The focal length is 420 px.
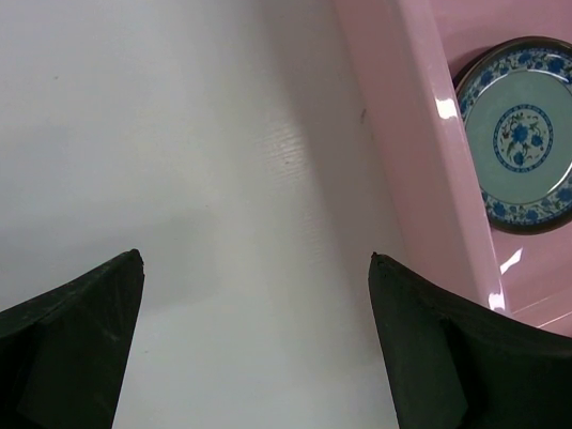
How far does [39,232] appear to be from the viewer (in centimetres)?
30.5

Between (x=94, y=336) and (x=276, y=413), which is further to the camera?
(x=276, y=413)

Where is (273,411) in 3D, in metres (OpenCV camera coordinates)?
(-0.011, 0.169, 0.359)

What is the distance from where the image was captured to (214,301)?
13.23 inches

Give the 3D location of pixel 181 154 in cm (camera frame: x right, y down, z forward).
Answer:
(-8.0, -4.5, 31.6)

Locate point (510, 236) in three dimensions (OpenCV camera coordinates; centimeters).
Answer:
(19.8, 2.0, 37.2)

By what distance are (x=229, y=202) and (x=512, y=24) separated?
27.5cm

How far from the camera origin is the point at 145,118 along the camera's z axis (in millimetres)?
308

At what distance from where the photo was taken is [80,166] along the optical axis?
0.304 meters

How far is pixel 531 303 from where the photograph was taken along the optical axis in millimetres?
387

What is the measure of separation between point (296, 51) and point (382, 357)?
26.7cm

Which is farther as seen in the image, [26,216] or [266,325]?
[266,325]

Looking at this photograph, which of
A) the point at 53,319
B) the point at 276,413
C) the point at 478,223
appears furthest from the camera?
the point at 276,413

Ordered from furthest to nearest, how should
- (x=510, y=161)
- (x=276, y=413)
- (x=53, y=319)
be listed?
(x=276, y=413) → (x=510, y=161) → (x=53, y=319)

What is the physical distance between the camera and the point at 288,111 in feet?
1.069

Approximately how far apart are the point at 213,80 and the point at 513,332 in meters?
0.281

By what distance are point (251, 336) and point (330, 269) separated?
86 millimetres

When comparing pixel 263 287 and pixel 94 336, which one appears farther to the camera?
pixel 263 287

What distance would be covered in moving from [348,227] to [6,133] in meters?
0.266

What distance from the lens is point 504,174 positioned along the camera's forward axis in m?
0.332

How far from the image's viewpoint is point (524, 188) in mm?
337

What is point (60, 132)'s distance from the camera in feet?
0.980

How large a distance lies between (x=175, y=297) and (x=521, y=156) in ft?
0.971
